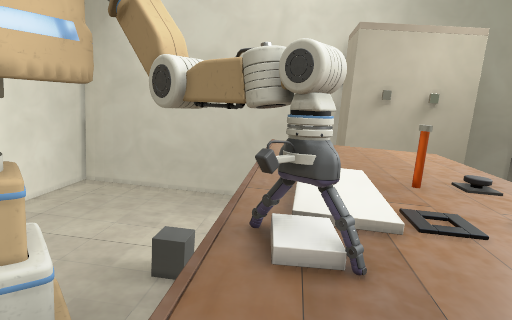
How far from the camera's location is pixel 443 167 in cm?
125.7

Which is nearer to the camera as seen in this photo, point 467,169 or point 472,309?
point 472,309

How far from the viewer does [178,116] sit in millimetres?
3340

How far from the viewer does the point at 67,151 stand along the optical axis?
10.708 ft

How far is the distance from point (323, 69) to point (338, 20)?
295.1 centimetres

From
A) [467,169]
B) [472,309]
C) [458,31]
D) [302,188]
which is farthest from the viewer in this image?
[458,31]

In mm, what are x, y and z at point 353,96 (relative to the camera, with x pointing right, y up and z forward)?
(746, 486, 2564)

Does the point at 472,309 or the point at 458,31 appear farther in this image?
the point at 458,31

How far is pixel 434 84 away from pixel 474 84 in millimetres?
277

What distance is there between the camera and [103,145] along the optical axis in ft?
11.439

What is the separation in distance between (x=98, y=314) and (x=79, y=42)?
1285mm

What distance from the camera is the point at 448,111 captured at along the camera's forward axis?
2.502 metres

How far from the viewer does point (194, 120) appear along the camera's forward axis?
3327 mm

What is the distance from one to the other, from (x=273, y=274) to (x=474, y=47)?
2718 mm

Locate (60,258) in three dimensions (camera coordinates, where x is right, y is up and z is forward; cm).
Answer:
(-111.7, -56.3, 191.5)

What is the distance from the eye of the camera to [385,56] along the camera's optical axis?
249.0 centimetres

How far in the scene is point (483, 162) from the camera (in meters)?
3.071

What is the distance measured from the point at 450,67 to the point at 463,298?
100.05 inches

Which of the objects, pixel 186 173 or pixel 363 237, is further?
pixel 186 173

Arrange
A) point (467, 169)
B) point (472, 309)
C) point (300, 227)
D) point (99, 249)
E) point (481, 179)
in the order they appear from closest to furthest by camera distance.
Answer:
1. point (472, 309)
2. point (300, 227)
3. point (481, 179)
4. point (467, 169)
5. point (99, 249)

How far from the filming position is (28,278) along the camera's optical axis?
59.5 cm

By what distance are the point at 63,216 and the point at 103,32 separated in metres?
1.842

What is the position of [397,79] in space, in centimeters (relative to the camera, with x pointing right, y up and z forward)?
(105.9, 60.2, 250.7)
